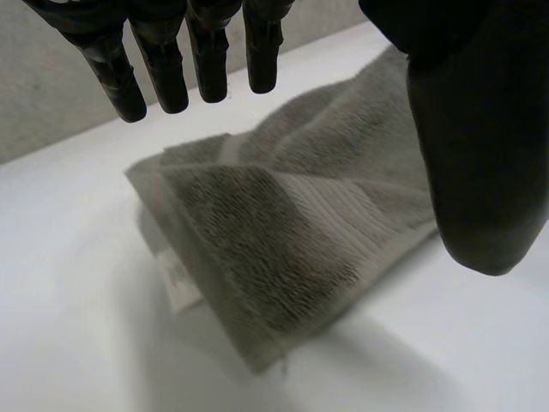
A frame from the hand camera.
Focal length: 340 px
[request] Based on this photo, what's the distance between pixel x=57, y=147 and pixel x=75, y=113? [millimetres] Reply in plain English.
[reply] The distance of pixel x=57, y=147 from pixel x=75, y=113 is about 80 millimeters.
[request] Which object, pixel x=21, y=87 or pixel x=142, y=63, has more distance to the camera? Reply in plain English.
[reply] Of pixel x=21, y=87 and pixel x=142, y=63, the one with the larger depth is pixel x=142, y=63.
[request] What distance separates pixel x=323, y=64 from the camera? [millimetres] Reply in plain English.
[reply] Pixel x=323, y=64 has a depth from the camera of 672 millimeters.
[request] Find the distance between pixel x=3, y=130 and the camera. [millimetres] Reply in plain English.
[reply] The distance between the lens and pixel x=3, y=130 is 593 millimeters.
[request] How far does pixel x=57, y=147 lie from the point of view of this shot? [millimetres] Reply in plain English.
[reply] The z-distance from the camera to pixel x=57, y=147 is 612 millimeters.
